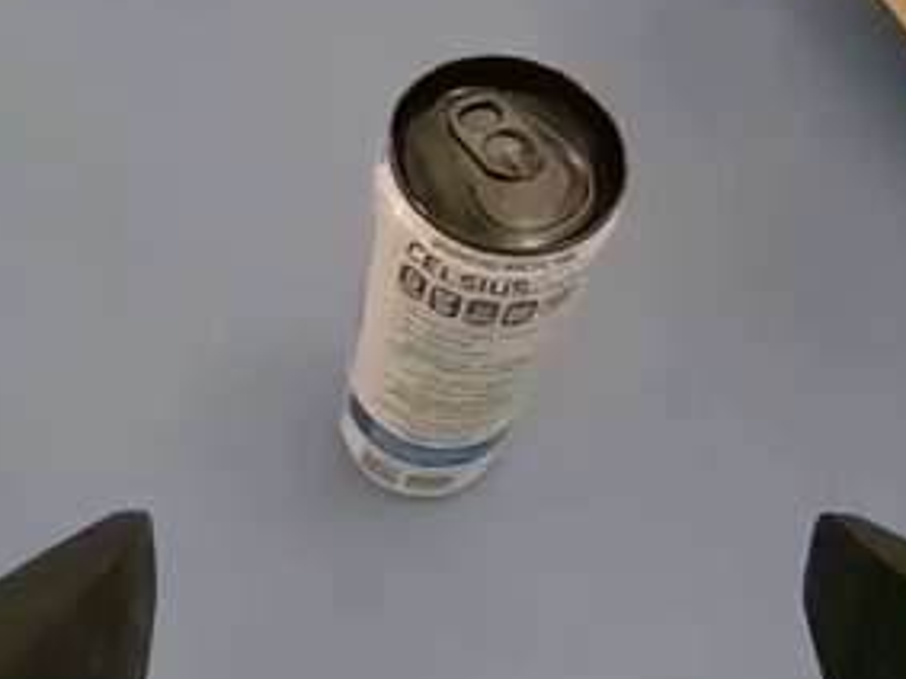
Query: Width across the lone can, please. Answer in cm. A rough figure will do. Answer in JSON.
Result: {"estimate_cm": 5}
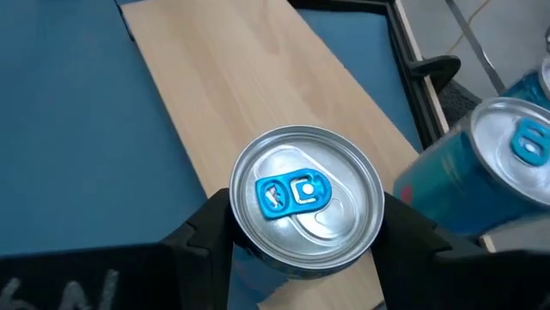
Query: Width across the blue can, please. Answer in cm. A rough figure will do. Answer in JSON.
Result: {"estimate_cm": 5}
